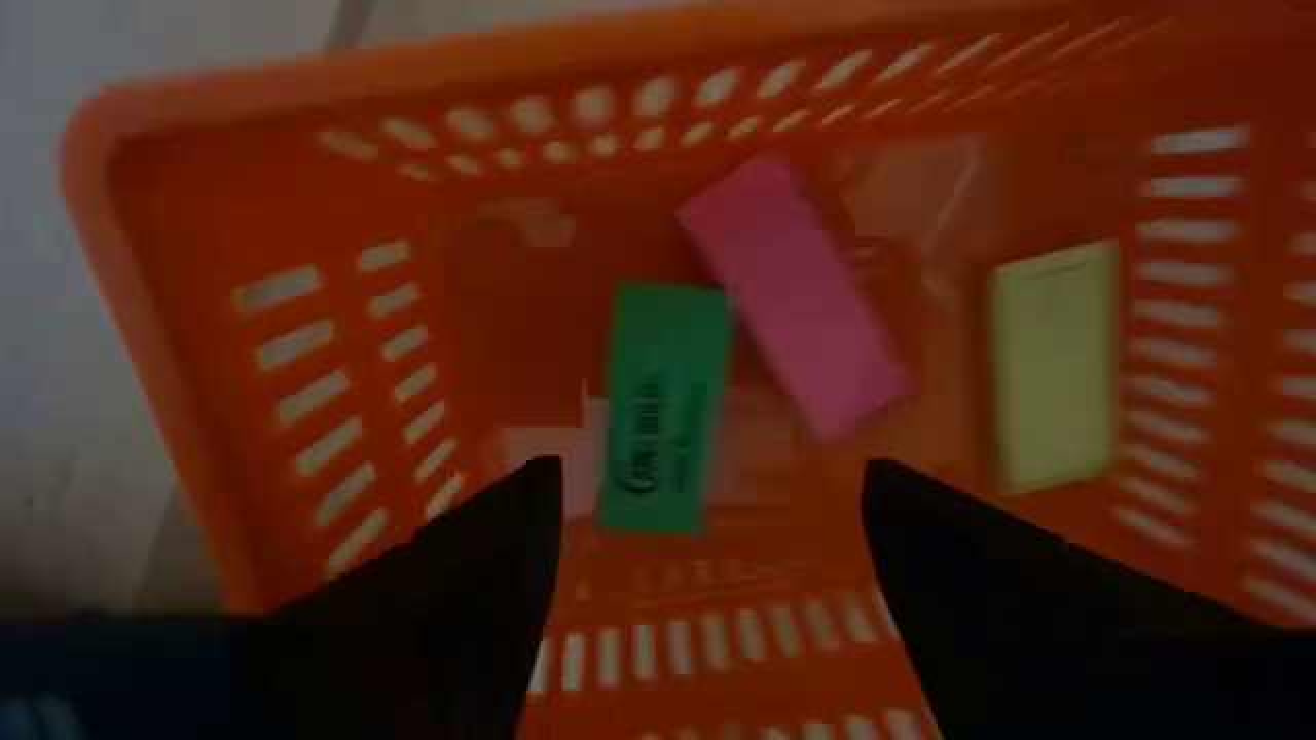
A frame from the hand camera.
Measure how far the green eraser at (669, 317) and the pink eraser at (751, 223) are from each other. About 2.1cm
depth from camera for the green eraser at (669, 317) About 11.4cm
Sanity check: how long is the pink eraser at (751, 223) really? About 5.0cm
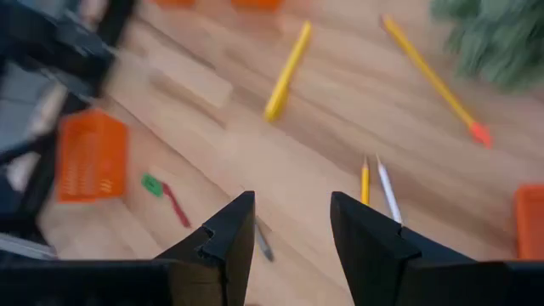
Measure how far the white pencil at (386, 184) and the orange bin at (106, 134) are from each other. About 43.3cm
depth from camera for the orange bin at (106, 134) About 45.7cm
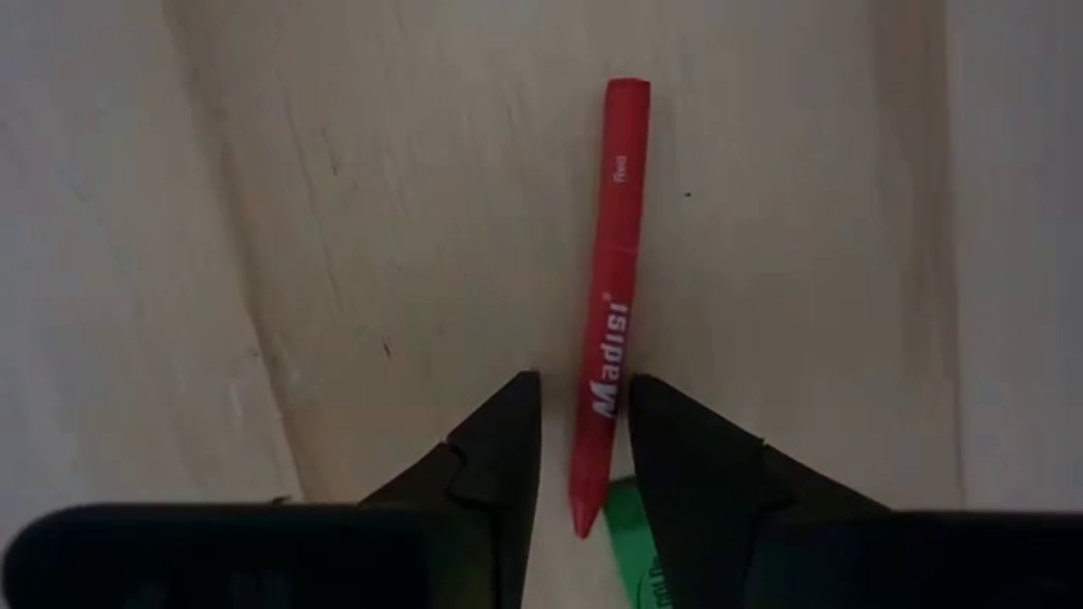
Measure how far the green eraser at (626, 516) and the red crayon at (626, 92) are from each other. About 8.4cm
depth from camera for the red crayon About 9.7cm
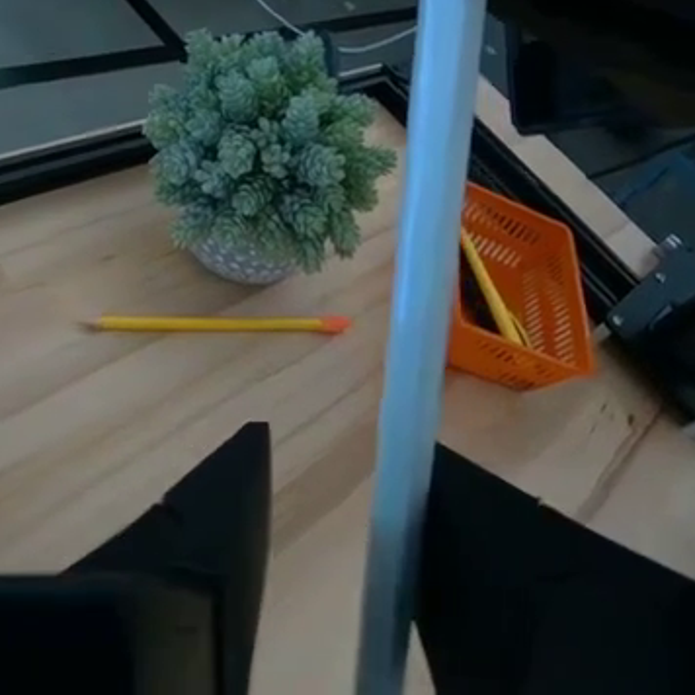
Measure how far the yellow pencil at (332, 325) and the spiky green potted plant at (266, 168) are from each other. About 13.7cm
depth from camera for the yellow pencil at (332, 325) About 44.1cm
